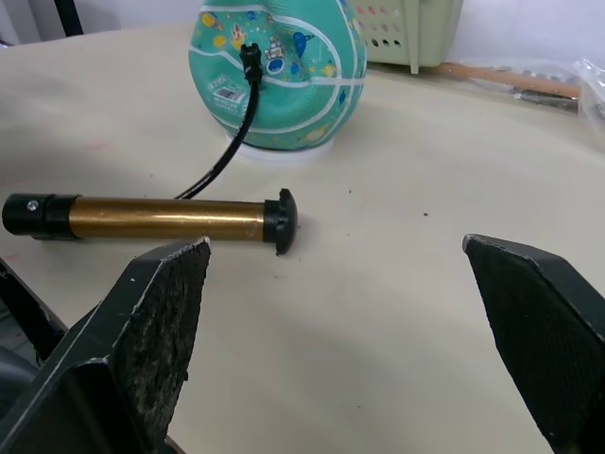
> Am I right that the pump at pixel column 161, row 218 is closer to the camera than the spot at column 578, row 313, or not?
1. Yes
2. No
2
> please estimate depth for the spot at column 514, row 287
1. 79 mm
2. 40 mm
1
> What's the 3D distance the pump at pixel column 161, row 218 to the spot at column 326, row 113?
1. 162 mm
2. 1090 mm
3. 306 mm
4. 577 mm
1
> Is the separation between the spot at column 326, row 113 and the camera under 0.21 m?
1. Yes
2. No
2
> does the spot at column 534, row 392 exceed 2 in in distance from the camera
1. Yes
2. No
1
